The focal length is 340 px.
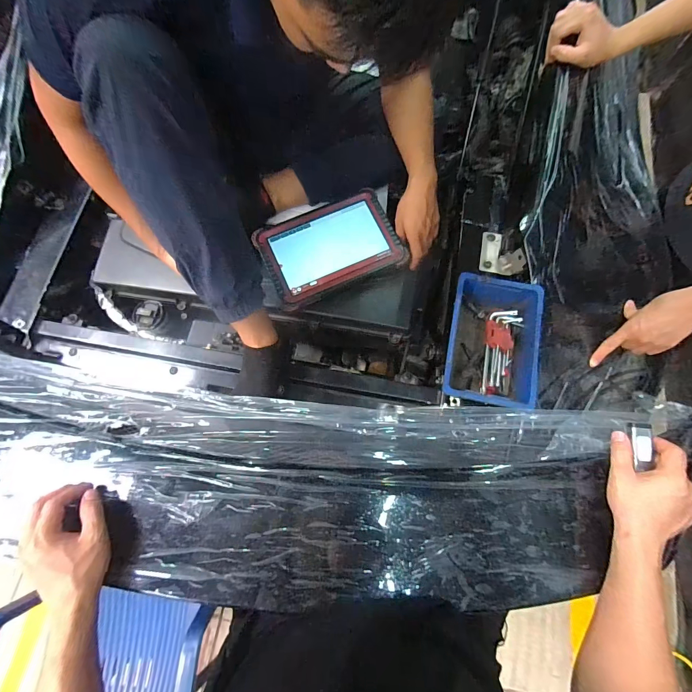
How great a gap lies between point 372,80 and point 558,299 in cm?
58.4

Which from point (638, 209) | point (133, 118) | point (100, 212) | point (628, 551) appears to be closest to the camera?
point (133, 118)

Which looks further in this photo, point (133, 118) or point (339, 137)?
point (339, 137)

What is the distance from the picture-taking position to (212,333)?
0.735 metres

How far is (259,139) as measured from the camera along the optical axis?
26.91 inches

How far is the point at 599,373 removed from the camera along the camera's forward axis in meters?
0.640

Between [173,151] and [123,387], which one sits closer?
[173,151]

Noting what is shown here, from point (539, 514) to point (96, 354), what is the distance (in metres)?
0.849

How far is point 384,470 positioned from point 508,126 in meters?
0.867

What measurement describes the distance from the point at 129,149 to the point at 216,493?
1.410ft

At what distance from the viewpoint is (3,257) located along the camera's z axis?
72.8 cm

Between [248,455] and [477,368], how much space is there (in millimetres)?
439

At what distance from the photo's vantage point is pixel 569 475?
47.4 centimetres

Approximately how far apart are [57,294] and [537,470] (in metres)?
1.000

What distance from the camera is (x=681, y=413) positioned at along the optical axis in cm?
55.3

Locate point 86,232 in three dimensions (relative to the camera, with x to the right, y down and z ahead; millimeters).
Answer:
(-629, -275, 827)

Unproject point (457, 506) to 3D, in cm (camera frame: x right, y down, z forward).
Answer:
(14.9, 21.5, 45.7)

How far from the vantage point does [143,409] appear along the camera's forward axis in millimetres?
548

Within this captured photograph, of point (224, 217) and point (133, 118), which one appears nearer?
point (133, 118)

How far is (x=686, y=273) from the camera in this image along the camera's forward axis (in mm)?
732

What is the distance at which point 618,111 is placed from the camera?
0.731 metres

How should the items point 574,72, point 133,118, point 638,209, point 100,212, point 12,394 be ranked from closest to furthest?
point 133,118 < point 12,394 < point 574,72 < point 638,209 < point 100,212

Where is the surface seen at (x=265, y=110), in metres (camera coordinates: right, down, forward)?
(-0.158, -0.458, 0.665)
